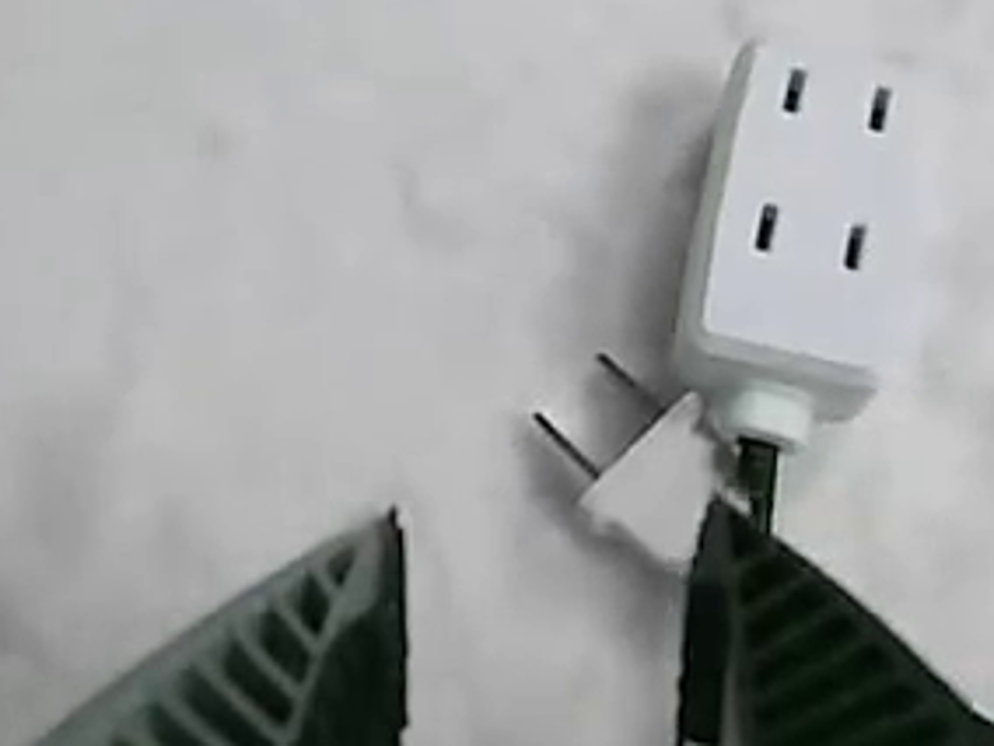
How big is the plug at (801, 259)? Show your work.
Actual size ≈ 5.0 cm
Edges: (765, 440), (841, 62)
Apparent size = √((841 - 765)² + (440 - 62)²) = 386 px
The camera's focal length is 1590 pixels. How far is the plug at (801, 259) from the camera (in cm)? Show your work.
Depth = focal length × actual size / apparent size = 1590 × 5.0 / 386 = 20.6 cm
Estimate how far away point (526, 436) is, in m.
0.21
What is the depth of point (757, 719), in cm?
10.2
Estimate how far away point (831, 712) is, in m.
0.10
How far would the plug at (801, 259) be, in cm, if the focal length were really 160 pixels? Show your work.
Depth = focal length × actual size / apparent size = 160 × 5.0 / 386 = 2.1 cm
